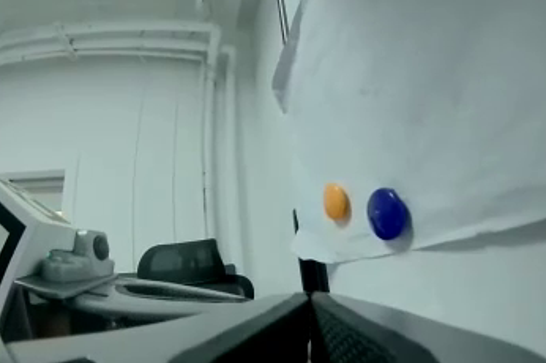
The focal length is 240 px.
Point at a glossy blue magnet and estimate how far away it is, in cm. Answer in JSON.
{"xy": [387, 212], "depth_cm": 12.0}
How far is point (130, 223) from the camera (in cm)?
146.4
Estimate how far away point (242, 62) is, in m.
2.183
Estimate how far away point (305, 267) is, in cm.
22.6
